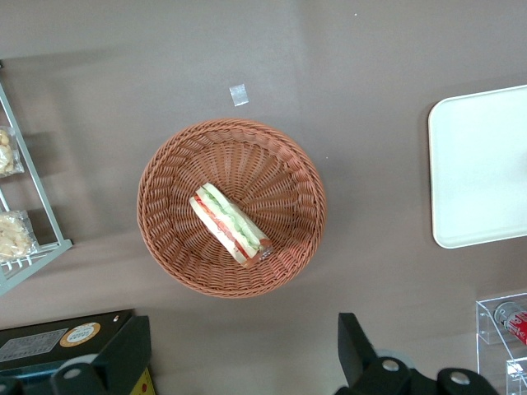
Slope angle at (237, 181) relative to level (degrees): 2
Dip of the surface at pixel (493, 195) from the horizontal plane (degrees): 0
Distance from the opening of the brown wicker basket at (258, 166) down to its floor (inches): 1.8
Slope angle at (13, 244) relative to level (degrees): 20
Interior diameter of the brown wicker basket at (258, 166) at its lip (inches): 10.8
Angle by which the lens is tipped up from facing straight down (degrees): 13
